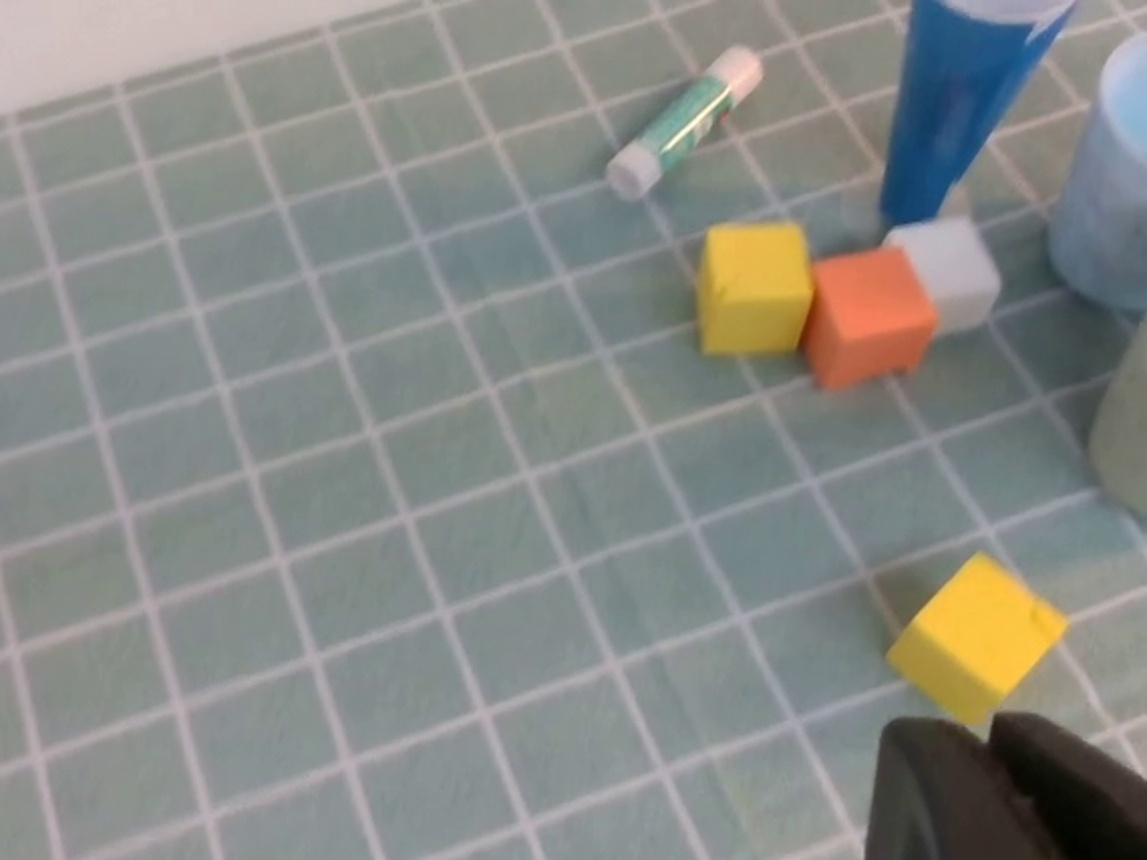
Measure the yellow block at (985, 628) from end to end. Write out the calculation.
True size ≈ 5.0 cm
Edge pixels: (925, 696), (1025, 585)
Size in the image = sqrt((1025 - 925)^2 + (696 - 585)^2) = 149 px
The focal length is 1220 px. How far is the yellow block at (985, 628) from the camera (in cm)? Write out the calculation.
Distance from the camera = focal length * true size / size in the image = 1220 * 5.0 / 149 = 40.9 cm
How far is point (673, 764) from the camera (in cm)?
41.3
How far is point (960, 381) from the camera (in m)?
0.474
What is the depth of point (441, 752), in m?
0.419
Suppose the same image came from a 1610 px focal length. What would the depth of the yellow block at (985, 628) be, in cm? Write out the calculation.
Distance from the camera = focal length * true size / size in the image = 1610 * 5.0 / 149 = 54.0 cm
